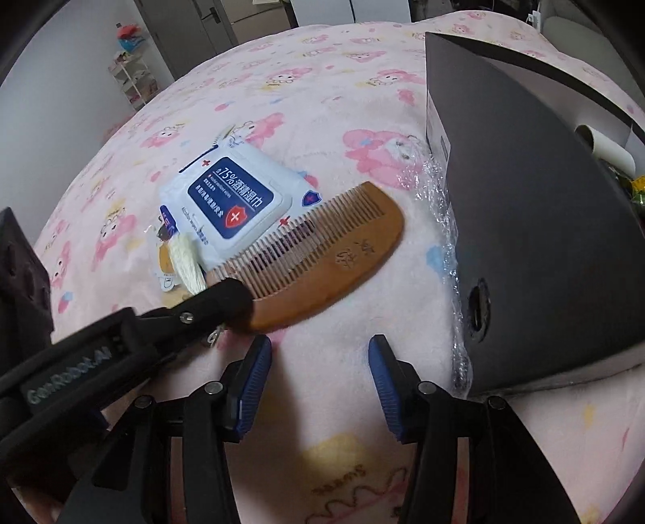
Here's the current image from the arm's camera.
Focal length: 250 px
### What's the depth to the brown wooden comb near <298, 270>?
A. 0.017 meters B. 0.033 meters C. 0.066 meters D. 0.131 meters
D

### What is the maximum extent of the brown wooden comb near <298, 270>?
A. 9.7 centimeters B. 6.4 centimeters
A

